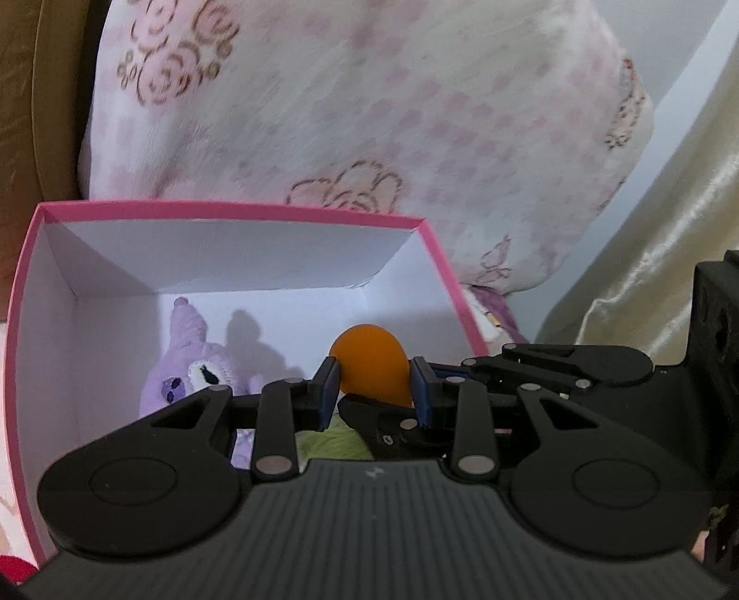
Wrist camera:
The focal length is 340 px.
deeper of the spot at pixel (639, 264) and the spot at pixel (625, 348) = spot at pixel (639, 264)
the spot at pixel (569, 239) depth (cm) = 42.2
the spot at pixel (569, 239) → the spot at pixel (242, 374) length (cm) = 43.7
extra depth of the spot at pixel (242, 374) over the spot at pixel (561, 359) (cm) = 3.3
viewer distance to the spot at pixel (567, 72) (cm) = 21.3
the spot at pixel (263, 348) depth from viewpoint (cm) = 26.7
